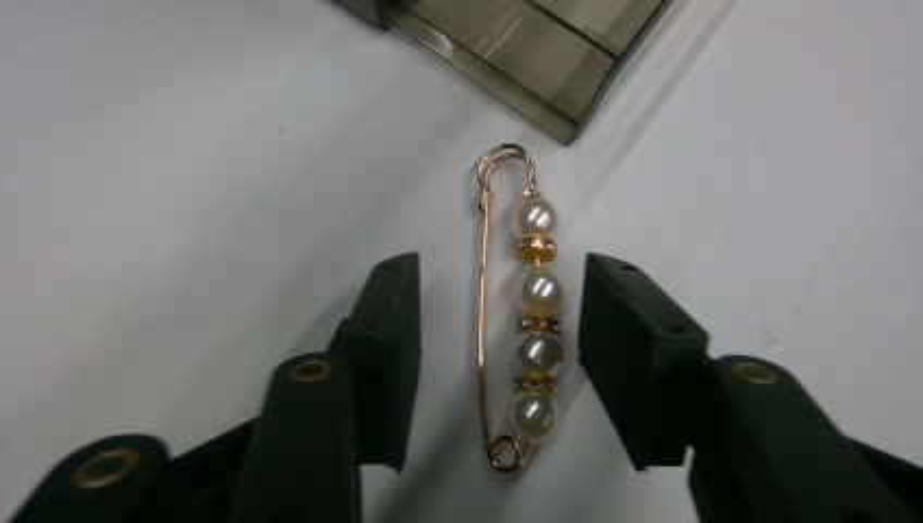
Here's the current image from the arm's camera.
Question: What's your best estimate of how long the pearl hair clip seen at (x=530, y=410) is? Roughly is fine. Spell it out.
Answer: Eight centimetres

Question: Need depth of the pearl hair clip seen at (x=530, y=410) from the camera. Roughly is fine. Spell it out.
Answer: Eleven centimetres

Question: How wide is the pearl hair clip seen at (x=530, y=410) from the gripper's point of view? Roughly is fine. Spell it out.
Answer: Two centimetres

